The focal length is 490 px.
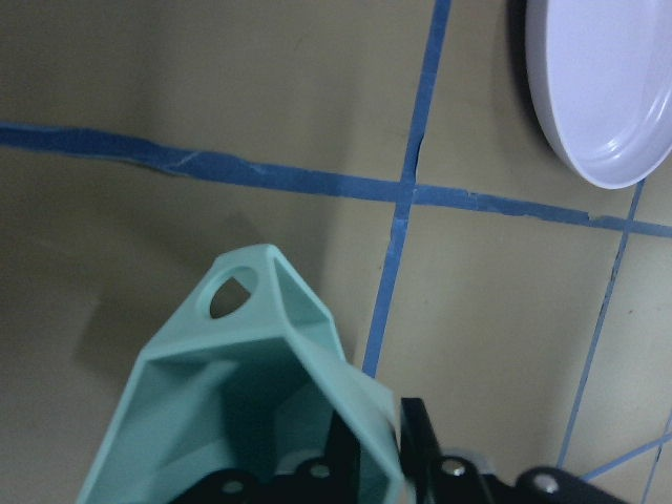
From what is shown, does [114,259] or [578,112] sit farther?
[578,112]

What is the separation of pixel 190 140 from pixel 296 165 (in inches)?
1.73

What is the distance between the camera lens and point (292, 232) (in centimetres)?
20.4

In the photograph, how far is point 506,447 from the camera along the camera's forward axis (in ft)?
1.173

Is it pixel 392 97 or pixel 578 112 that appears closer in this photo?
pixel 392 97

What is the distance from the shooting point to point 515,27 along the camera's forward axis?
0.810 feet

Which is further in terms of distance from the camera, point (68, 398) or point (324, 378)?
point (68, 398)

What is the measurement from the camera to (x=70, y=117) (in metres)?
0.147

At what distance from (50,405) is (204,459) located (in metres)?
0.055

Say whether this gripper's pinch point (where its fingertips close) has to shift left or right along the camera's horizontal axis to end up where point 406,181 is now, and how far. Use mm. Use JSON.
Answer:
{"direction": "right", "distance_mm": 20}

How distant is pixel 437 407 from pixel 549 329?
112mm

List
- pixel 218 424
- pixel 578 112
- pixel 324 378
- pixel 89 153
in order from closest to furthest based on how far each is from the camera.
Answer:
pixel 324 378 < pixel 89 153 < pixel 218 424 < pixel 578 112

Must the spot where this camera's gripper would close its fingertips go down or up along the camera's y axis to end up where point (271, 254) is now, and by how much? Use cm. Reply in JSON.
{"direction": "up", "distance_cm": 5.7}

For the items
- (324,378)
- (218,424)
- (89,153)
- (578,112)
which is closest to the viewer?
(324,378)

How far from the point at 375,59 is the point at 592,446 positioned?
1.375 feet

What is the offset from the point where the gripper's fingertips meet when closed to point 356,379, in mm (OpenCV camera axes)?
(-6, -15, 4)

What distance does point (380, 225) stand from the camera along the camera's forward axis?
0.231m

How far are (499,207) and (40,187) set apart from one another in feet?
0.739

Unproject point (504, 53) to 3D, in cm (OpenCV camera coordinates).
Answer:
(8.4, -10.2, 24.7)

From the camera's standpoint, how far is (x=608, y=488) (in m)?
0.501

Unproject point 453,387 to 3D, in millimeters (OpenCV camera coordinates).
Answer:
(70, 82, 300)

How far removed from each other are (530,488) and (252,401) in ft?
0.414

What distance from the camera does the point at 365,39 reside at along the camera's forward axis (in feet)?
0.655

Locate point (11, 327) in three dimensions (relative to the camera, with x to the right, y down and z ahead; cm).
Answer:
(-10.3, 2.3, 15.3)

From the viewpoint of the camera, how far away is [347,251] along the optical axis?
0.223 metres

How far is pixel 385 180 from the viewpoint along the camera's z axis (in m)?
0.226

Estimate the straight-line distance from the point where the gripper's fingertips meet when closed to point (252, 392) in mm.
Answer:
62
